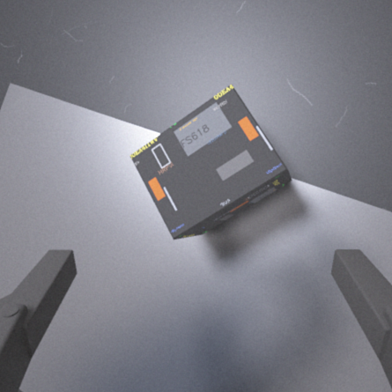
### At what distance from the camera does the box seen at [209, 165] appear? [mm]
182 mm

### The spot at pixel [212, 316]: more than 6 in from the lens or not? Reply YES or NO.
YES

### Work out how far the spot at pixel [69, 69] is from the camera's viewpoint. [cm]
28.6 cm

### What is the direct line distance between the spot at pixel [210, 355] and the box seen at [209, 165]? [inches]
5.3 in

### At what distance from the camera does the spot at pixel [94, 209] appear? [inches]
10.6 in

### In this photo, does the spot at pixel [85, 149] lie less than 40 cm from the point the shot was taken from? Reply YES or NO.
YES

